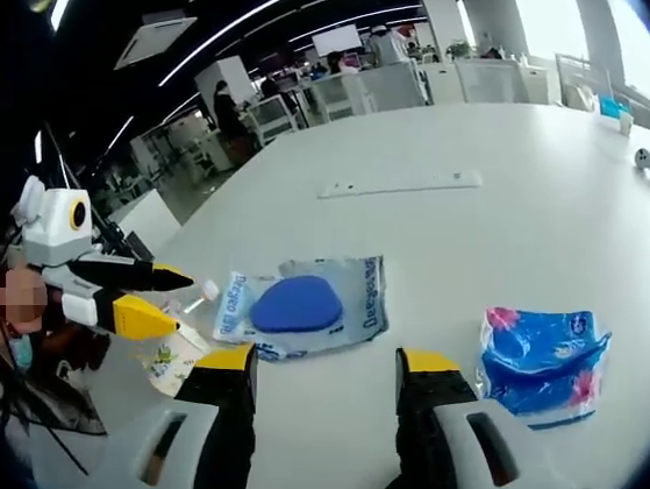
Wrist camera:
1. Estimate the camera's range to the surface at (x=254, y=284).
32.5cm
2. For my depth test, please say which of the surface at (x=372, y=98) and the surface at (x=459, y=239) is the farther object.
the surface at (x=372, y=98)
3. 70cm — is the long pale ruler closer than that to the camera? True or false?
true
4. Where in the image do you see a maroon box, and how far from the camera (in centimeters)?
maroon box not visible
